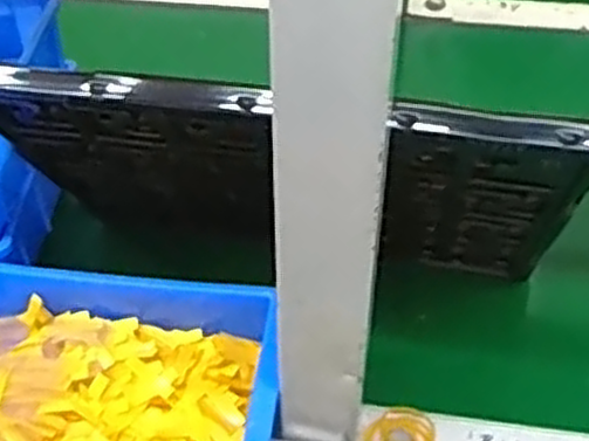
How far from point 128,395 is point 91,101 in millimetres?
164

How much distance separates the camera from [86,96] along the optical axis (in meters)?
0.39

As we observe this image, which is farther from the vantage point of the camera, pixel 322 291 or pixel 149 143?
pixel 149 143

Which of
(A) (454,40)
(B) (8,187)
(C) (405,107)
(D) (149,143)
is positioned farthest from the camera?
(A) (454,40)

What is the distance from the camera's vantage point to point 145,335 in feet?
1.61

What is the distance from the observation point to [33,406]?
0.46 m

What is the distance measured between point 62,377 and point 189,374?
69mm

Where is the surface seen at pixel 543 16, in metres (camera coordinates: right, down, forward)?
(0.215, -0.176, 0.770)

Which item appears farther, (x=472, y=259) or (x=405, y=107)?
(x=472, y=259)

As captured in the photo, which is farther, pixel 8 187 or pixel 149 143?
pixel 8 187

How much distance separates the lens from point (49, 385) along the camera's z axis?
0.47m

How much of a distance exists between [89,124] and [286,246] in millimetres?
133

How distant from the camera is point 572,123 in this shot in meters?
0.34

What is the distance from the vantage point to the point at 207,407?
460mm

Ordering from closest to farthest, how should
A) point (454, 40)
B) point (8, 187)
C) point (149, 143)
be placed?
1. point (149, 143)
2. point (8, 187)
3. point (454, 40)

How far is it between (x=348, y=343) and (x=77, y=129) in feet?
0.56

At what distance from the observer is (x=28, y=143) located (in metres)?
0.46

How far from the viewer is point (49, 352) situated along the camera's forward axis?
48.1cm

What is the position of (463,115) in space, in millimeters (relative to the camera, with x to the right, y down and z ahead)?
(66, -41, 348)

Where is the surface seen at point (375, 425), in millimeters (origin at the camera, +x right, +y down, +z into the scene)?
(44, 113, 481)

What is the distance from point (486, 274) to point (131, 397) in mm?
231

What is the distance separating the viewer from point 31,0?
0.60 meters

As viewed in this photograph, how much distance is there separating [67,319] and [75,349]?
2.5cm
